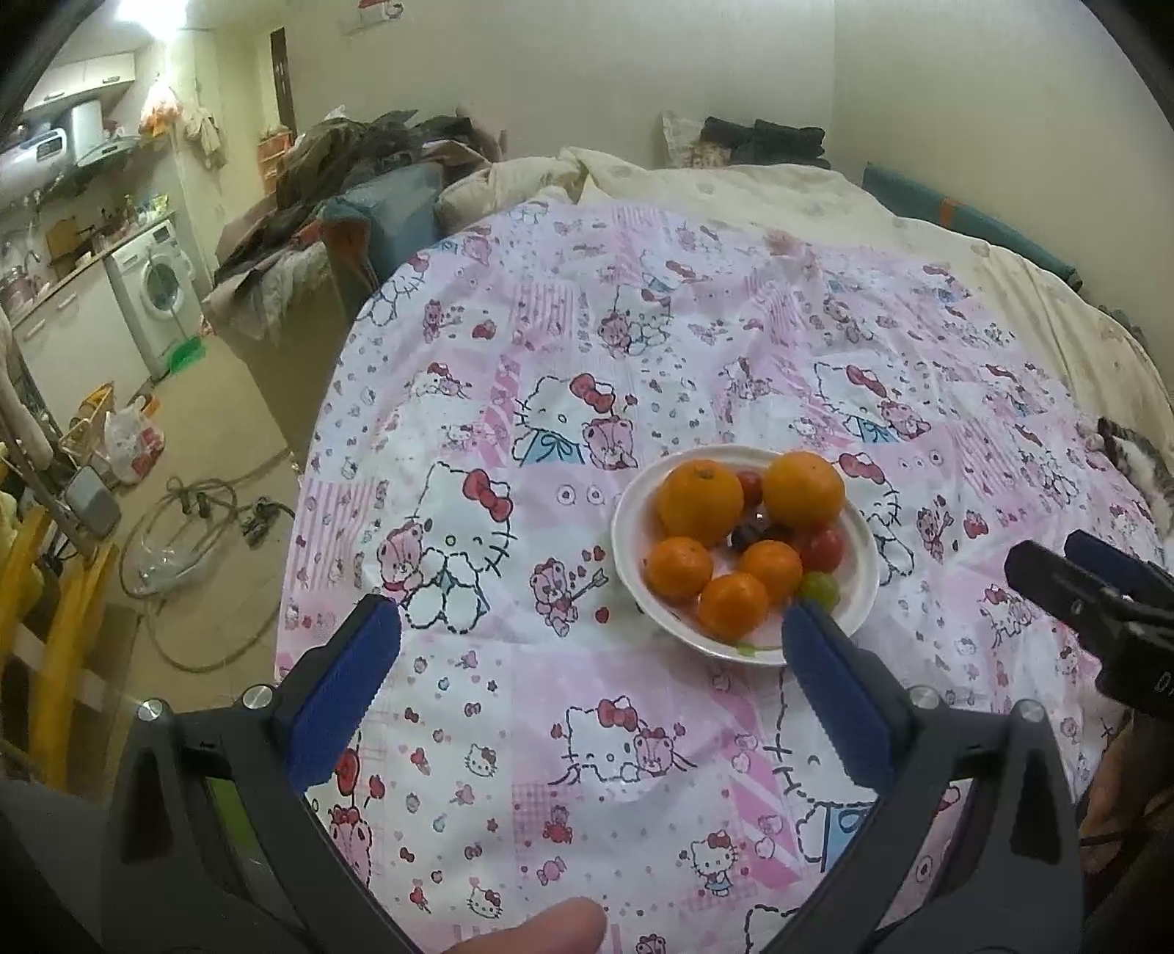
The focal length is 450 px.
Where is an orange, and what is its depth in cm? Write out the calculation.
Position in the image: (698, 498)
Opposite edges: (658, 488), (741, 512)
Size in pixels = √((741 − 658)² + (512 − 488)²) = 86 px
Physical size ≈ 6.2 cm
Depth = focal length × physical size / size in pixels = 450 × 6.2 / 86 = 32.4 cm
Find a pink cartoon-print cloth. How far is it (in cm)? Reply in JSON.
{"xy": [544, 750], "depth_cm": 21.1}
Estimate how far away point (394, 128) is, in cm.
66.5
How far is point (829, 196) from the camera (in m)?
1.010
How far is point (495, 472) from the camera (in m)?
0.355
